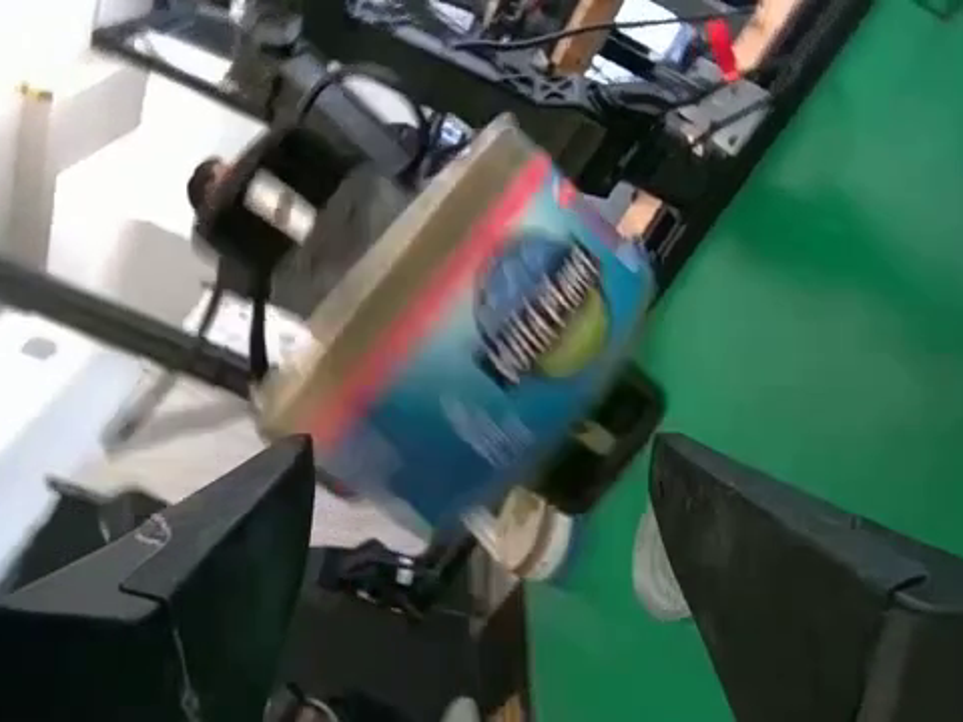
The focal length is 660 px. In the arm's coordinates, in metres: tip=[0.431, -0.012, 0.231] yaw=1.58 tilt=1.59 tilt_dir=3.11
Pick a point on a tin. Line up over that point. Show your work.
Tin: at (488, 329)
Where the gripper would land: (499, 467)
Offset right in the image ≈ 0.019 m
Offset up in the image ≈ 0.006 m
Image right, in the arm's axes = (cos(yaw), sin(yaw)) = (cos(1.58), sin(1.58)) = (-0.009, 1.000)
Image up, in the arm's axes = (-sin(yaw), cos(yaw)) = (-1.000, -0.009)
Move = offset right × image right + offset up × image up = 0.019 × (-0.009, 1.000) + 0.006 × (-1.000, -0.009) = (-0.006, 0.019) m
New position = tip + move = (0.431, -0.012) + (-0.006, 0.019) = (0.425, 0.007) m
Distance to move = √((-0.006)² + 0.019²) = 0.01992 m
Lined up to begin with (within 0.02 m)? 0.01992 < 0.02, so yes
